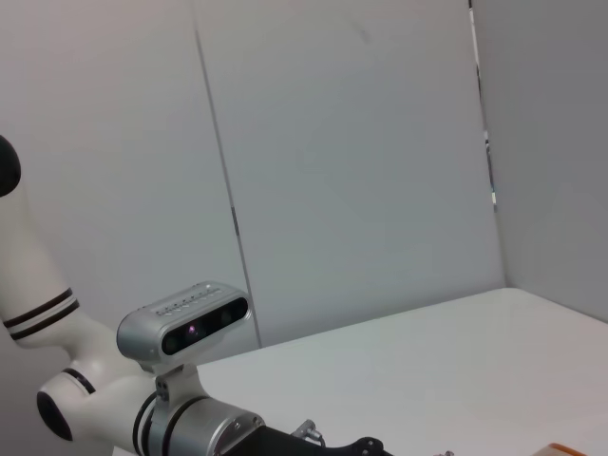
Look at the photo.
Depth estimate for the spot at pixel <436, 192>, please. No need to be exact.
About 90 cm
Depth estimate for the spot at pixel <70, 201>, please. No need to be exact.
About 79 cm
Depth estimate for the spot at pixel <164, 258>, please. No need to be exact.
About 83 cm
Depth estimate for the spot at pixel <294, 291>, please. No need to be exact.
About 88 cm
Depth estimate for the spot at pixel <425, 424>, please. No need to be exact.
About 57 cm
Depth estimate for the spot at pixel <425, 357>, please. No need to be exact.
About 72 cm
